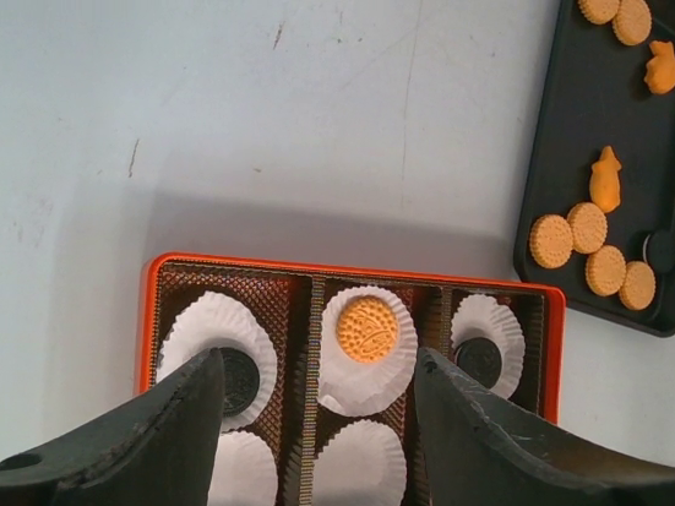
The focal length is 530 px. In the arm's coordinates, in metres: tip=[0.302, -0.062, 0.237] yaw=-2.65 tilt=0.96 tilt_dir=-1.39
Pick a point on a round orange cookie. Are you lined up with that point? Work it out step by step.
Round orange cookie: pixel (365, 327)
Going straight down, the gripper lands at: (188, 328)
Error right in the image ≈ 0.129 m
Error up in the image ≈ -0.002 m
Image right, in the arm's axes = (cos(yaw), sin(yaw)) = (cos(-2.65), sin(-2.65)) = (-0.882, -0.472)
Image up, in the arm's axes = (-sin(yaw), cos(yaw)) = (0.472, -0.882)
Move = error right × image right + error up × image up = 0.129 × (-0.882, -0.472) + (-0.002) × (0.472, -0.882) = (-0.115, -0.059) m
Goal = tip + move = (0.302, -0.062) + (-0.115, -0.059) = (0.187, -0.121) m
Distance to move = √((-0.115)² + (-0.059)²) = 0.129 m
Lined up (within 0.02 m)? 0.129 ≥ 0.02, so no
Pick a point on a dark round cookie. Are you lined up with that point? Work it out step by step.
Dark round cookie: pixel (478, 354)
Going straight down, the gripper lands at: (188, 328)
Error right in the image ≈ 0.235 m
Error up in the image ≈ -0.026 m
Image right, in the arm's axes = (cos(yaw), sin(yaw)) = (cos(-2.65), sin(-2.65)) = (-0.882, -0.472)
Image up, in the arm's axes = (-sin(yaw), cos(yaw)) = (0.472, -0.882)
Move = error right × image right + error up × image up = 0.235 × (-0.882, -0.472) + (-0.026) × (0.472, -0.882) = (-0.220, -0.088) m
Goal = tip + move = (0.302, -0.062) + (-0.220, -0.088) = (0.082, -0.150) m
Distance to move = √((-0.220)² + (-0.088)²) = 0.237 m
Lined up (within 0.02 m)? 0.237 ≥ 0.02, so no
